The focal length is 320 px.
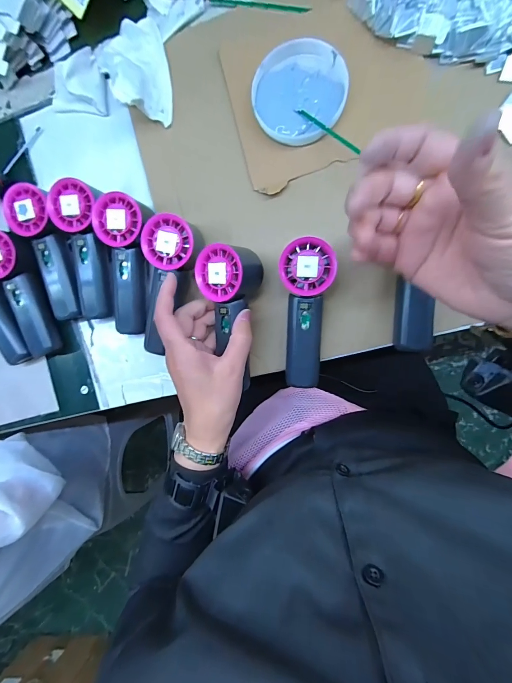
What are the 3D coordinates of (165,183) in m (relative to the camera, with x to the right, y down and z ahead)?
(-0.111, -0.193, 0.388)

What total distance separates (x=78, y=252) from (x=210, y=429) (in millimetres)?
260

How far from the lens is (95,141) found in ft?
1.319

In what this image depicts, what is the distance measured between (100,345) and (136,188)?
0.206 metres

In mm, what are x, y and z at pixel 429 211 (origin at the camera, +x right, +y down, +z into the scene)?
(113, -85, 206)

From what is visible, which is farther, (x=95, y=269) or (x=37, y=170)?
(x=37, y=170)

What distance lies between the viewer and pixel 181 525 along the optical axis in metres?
0.329

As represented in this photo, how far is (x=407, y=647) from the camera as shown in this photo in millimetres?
141

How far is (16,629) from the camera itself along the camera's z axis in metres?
1.296

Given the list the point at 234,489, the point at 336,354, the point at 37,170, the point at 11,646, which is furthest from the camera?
the point at 11,646

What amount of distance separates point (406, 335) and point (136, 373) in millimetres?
325

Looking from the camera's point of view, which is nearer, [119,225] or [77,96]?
[119,225]

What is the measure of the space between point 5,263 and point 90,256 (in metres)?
0.098

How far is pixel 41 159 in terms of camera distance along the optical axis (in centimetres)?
41.8

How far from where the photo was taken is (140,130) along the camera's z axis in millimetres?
384

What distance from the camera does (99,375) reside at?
16.45 inches

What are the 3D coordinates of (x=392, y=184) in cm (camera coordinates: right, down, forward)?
(8.7, -10.0, 20.2)

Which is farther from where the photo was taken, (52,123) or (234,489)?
(52,123)

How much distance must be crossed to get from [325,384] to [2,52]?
57.7 centimetres

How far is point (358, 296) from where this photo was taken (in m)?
0.358

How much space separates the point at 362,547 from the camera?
7.70 inches

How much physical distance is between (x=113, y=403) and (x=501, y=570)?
40.7cm

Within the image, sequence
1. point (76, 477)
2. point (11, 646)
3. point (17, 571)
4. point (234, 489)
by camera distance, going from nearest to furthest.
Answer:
1. point (234, 489)
2. point (17, 571)
3. point (76, 477)
4. point (11, 646)
